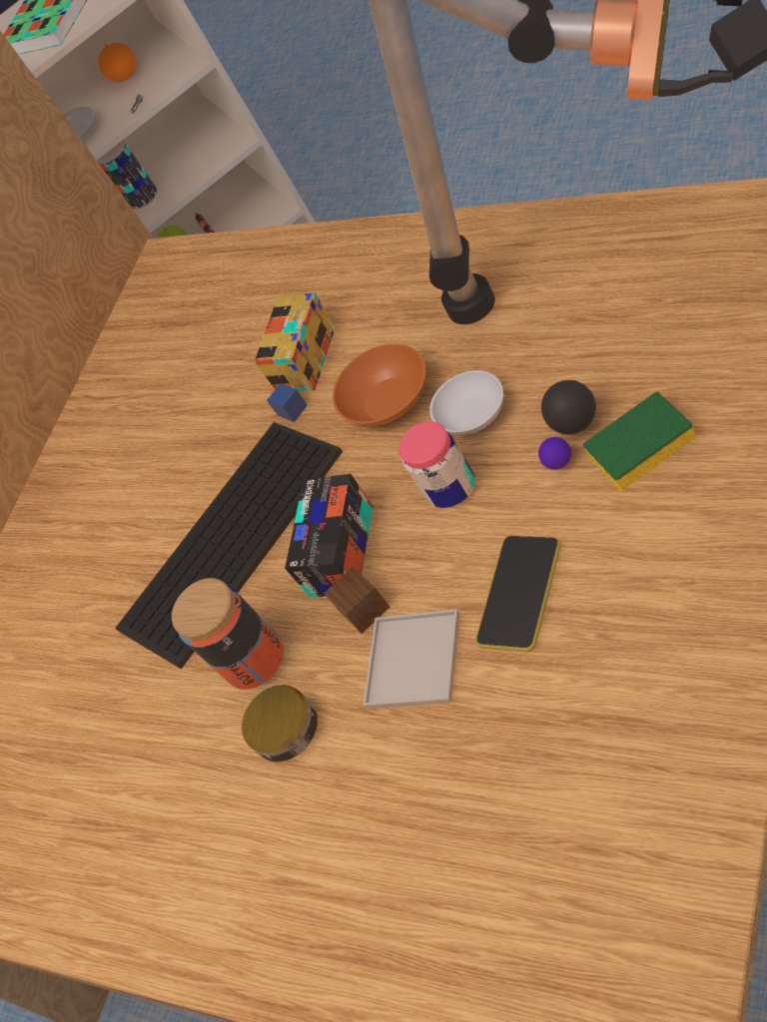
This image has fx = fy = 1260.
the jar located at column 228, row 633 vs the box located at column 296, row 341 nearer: the jar
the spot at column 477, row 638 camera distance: 1.43 metres
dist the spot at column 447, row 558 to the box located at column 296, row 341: 0.42 metres
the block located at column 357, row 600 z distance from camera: 1.48 metres
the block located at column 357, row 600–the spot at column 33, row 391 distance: 0.73 metres
